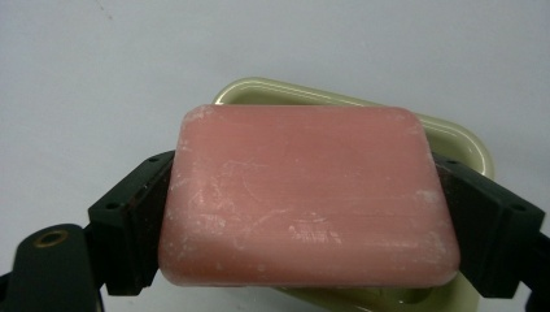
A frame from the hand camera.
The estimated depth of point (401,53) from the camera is 16.8 cm.
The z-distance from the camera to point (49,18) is 21.9 cm.
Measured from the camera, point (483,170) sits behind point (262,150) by 2.9 cm.
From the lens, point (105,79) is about 19.0 cm away.
